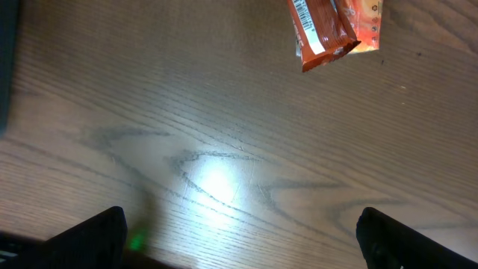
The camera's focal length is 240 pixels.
Input: Lining up with the red-orange pack @ x=327, y=40 — what's the left/right and up/down move for the gripper? (in cm)
Output: 7.3 cm right and 5.4 cm up, roughly.
Input: Approach-axis distance from fingertips to the red-orange pack @ x=327, y=40, please. (in cm)
Output: It's 14.4 cm.
